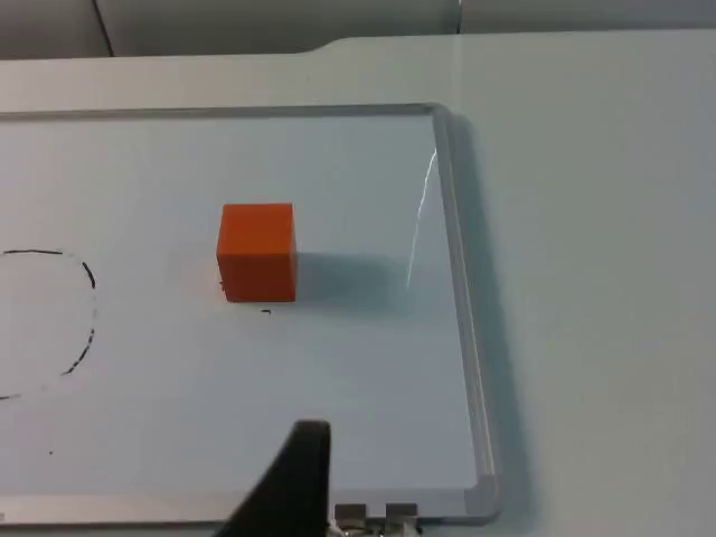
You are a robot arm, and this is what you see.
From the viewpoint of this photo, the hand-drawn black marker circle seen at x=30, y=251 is 52.0 cm away.
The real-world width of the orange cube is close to 5.1 cm.
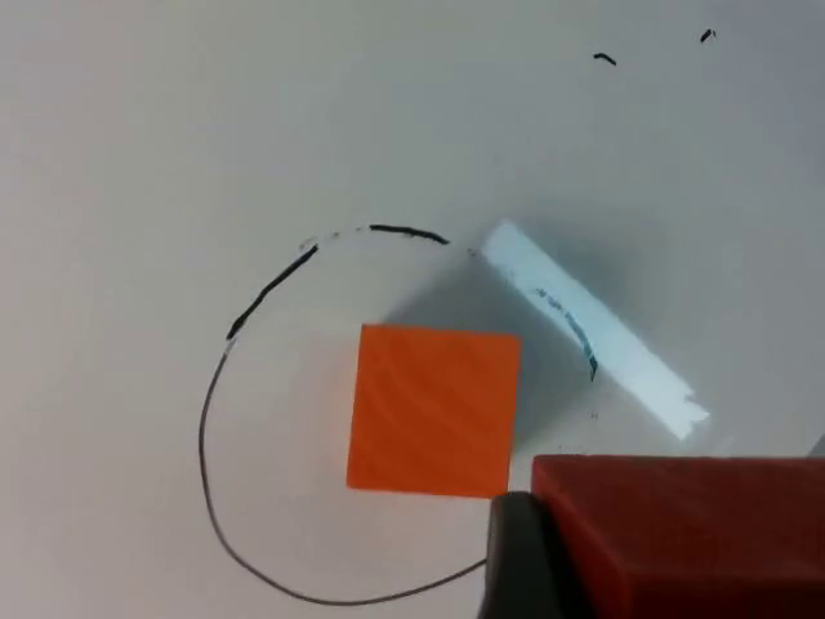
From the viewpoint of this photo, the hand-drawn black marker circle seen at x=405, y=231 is 29.0 cm away.
